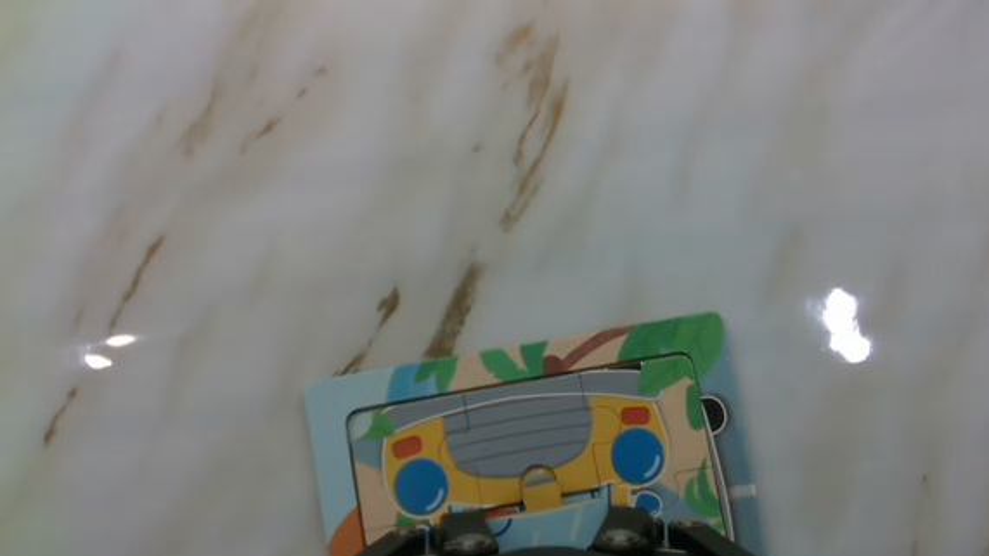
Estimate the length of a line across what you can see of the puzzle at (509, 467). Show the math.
Actual size: about 14.5 cm
Edge pixels: (320, 497), (740, 431)
Size in the image = sqrt((740 - 320)^2 + (497 - 431)^2) = 425 px
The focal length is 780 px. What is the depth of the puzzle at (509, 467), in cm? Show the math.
Depth = focal length * actual size / size in the image = 780 * 14.5 / 425 = 26.6 cm
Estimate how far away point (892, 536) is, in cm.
27.4
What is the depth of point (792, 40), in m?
0.284
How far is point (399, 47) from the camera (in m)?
0.281
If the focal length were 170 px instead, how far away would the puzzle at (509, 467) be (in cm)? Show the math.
Depth = focal length * actual size / size in the image = 170 * 14.5 / 425 = 5.8 cm
